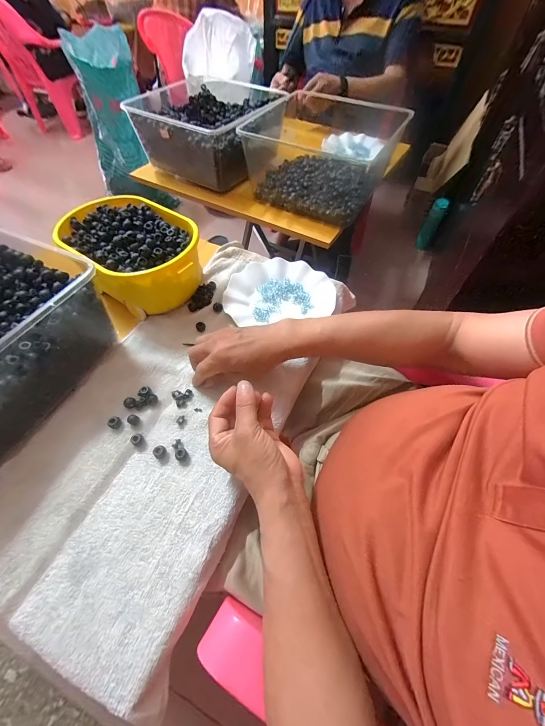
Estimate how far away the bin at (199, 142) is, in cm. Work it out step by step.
Edges: (126, 100), (284, 99)
Physical size: about 40.2 cm
Apparent size = sqrt((284 - 126)^2 + (100 - 99)^2) = 158 px
Focal length: about 290 px
Depth = focal length * physical size / apparent size = 290 * 40.2 / 158 = 73.8 cm
